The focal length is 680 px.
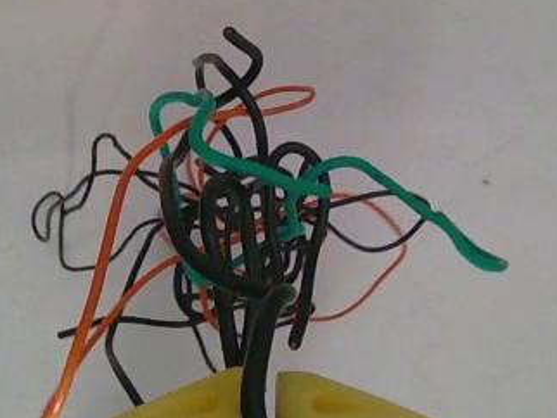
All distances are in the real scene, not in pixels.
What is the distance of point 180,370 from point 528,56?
0.231 metres

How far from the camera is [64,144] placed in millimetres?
297

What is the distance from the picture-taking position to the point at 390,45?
13.15 inches

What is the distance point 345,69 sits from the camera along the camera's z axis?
328 mm

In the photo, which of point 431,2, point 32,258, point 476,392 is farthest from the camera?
point 431,2

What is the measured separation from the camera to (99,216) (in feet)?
0.965

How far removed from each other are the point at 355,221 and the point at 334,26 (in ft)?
0.318

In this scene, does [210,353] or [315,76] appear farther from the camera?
[315,76]

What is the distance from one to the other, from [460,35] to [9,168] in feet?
0.744

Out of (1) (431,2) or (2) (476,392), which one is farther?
(1) (431,2)

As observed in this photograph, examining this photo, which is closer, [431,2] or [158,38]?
[158,38]

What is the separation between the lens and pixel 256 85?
1.042 feet

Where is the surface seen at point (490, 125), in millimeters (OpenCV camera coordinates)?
(105, -42, 337)

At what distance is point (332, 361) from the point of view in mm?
302

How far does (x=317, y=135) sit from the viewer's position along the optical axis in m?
0.319

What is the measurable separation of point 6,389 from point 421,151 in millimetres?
211

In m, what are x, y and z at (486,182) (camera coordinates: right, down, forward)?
(0.101, -0.013, 0.331)

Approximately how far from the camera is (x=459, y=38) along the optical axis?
1.121 ft

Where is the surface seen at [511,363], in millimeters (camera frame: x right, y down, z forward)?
(106, 70, 317)

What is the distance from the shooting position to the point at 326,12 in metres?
0.331

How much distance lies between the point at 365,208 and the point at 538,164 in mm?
93

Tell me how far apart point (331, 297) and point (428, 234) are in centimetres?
5.6

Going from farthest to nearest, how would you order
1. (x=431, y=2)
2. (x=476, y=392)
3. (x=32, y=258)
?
(x=431, y=2) > (x=476, y=392) > (x=32, y=258)
